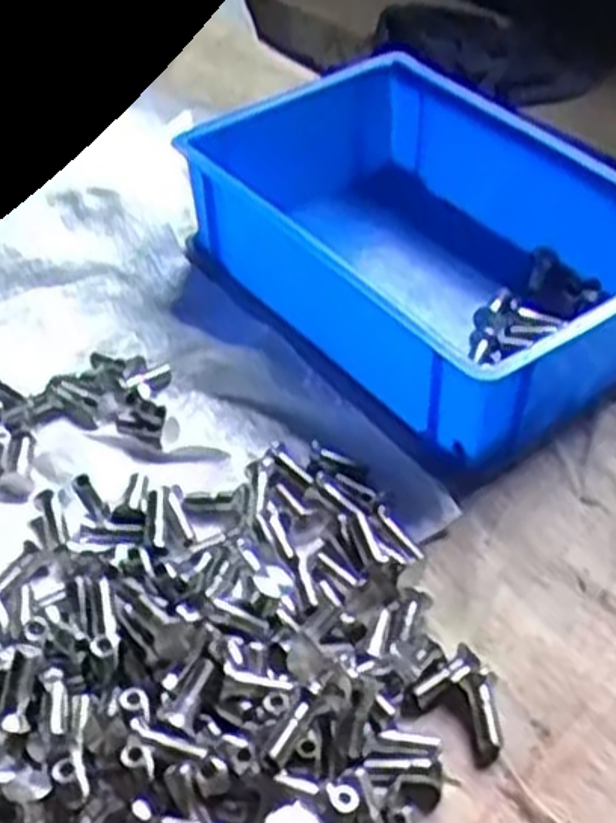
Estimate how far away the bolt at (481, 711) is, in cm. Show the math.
Edges: (472, 669), (493, 762)
Actual size ~ 4.3 cm
Size in pixels = sqrt((493 - 472)**2 + (762 - 669)**2) = 95 px
Focal length ~ 1070 px
Depth = focal length * actual size / size in pixels = 1070 * 4.3 / 95 = 48.4 cm
